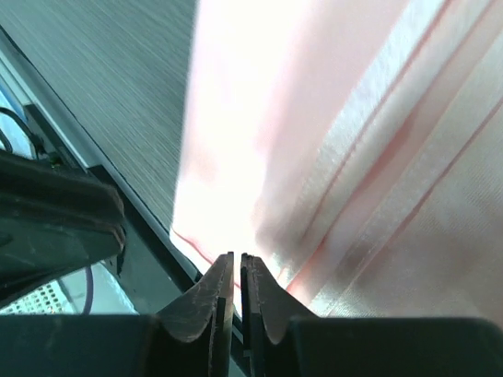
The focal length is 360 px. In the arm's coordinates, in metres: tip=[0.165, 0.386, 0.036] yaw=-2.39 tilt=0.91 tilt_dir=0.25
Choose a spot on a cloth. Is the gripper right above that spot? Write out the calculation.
Cloth: pixel (360, 154)
Spot straight below the gripper: (260, 253)
Gap right in the picture ≈ 0.041 m
Gap up in the picture ≈ 0.054 m
Picture right, in the arm's axes = (cos(yaw), sin(yaw)) = (cos(-2.39), sin(-2.39)) = (-0.731, -0.683)
Picture up, in the arm's axes = (-sin(yaw), cos(yaw)) = (0.683, -0.731)
Move = gap right × picture right + gap up × picture up = 0.041 × (-0.731, -0.683) + 0.054 × (0.683, -0.731) = (0.007, -0.067) m
Target = tip + move = (0.165, 0.386) + (0.007, -0.067) = (0.172, 0.319) m
Distance to move = √(0.007² + (-0.067)²) = 0.067 m
Lined up (within 0.02 m)? 0.067 ≥ 0.02, so no
